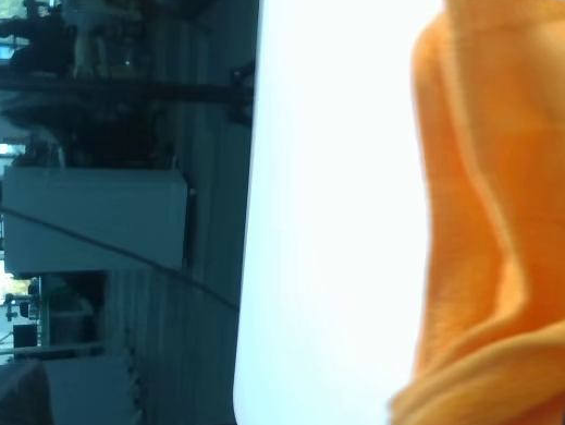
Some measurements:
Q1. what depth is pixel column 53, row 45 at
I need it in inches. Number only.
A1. 151.3

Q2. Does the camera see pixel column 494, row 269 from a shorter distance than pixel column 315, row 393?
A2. Yes

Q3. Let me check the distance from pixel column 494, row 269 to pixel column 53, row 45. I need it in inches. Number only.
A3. 158.3

